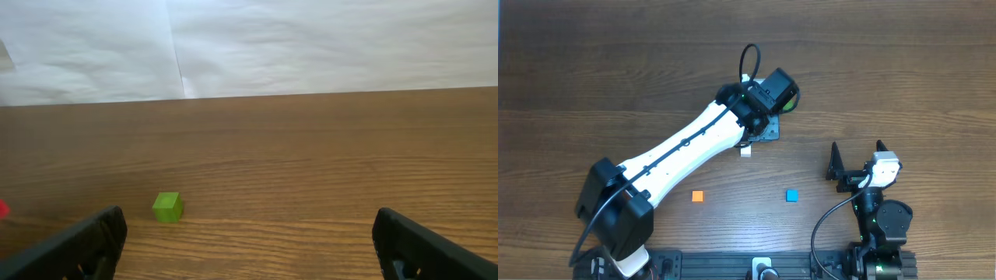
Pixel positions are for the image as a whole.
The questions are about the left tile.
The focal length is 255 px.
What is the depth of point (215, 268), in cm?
26.1
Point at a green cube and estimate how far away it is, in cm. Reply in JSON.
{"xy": [167, 208], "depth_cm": 30.7}
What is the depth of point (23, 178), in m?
0.419
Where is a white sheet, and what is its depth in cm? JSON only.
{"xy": [311, 47], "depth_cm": 56.2}
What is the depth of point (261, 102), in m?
0.604
